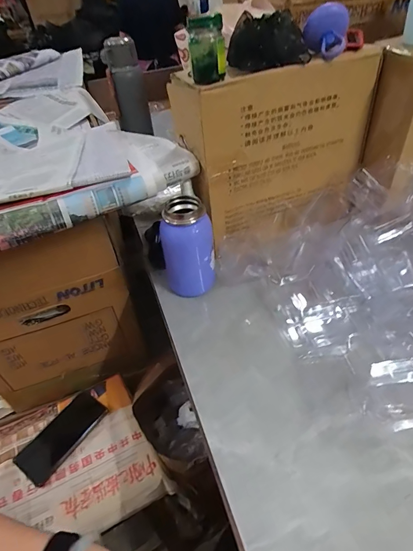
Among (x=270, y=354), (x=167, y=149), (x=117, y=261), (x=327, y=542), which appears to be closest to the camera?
(x=327, y=542)

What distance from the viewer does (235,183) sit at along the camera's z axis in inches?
20.55

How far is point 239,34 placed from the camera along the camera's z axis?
17.88 inches

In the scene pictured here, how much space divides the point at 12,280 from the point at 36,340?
13.3 centimetres

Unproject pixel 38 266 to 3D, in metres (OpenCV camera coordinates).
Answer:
(-0.292, -0.015, 0.595)

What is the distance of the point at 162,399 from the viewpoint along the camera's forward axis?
2.635ft

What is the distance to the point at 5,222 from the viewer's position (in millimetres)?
418

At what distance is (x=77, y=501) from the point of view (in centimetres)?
57.9

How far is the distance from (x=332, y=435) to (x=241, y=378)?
118 mm

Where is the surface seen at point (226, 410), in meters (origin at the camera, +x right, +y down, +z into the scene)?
(0.023, 0.156, 0.395)

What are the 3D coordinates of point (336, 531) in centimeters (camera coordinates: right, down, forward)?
(11.5, 22.7, 30.4)

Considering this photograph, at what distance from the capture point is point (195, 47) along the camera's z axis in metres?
0.42

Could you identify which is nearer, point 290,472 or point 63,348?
point 290,472

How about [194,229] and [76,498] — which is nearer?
[194,229]

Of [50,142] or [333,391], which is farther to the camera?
[50,142]

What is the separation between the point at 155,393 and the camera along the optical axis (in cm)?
79.4

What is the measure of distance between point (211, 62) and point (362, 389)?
42.7 cm

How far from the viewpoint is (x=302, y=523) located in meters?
0.31

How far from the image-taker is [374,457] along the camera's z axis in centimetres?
34.6

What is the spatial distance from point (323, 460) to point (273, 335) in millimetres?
166

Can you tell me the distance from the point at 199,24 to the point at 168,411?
0.74m

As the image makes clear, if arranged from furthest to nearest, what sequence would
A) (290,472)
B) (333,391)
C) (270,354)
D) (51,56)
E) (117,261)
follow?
(51,56) > (117,261) > (270,354) > (333,391) > (290,472)

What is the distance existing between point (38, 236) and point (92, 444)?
42.7 cm
